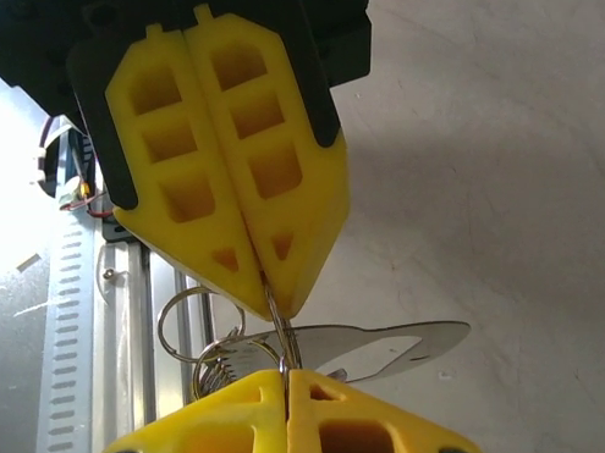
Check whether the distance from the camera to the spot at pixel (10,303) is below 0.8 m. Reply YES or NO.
YES

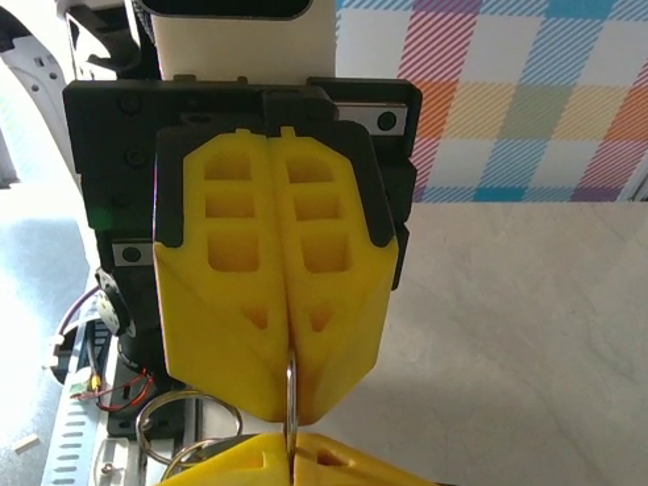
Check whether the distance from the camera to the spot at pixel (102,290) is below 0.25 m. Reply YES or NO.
NO

